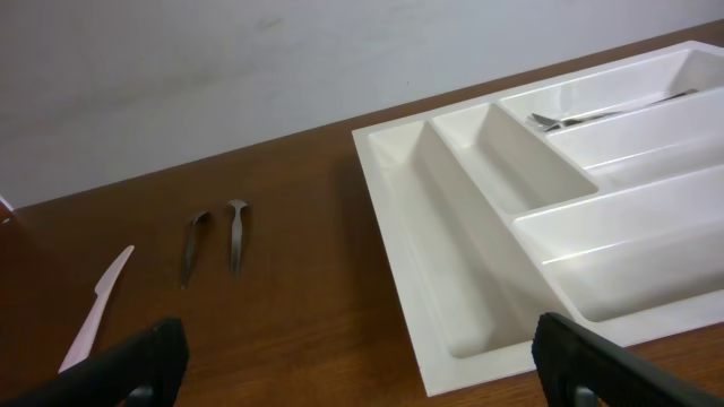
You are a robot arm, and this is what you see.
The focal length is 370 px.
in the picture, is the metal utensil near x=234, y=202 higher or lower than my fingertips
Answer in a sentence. The metal utensil near x=234, y=202 is higher in the picture.
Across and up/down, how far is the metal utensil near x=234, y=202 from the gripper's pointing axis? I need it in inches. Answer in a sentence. In the gripper's frame, pointing the fingers straight at the metal utensil near x=234, y=202 calls for a shift of 6.5 in to the left and 5.2 in down.
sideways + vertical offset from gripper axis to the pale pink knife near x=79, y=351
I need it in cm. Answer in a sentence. The alignment correction needed for the pale pink knife near x=79, y=351 in the end effector's frame is 25.7 cm to the left and 19.2 cm down.
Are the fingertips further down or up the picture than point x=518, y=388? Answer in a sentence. The fingertips are further up in the picture.
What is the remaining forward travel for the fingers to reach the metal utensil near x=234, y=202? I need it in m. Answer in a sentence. The along-axis distance from the fingertips to the metal utensil near x=234, y=202 works out to 0.351 m.
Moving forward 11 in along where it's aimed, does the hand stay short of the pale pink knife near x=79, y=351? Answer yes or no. no
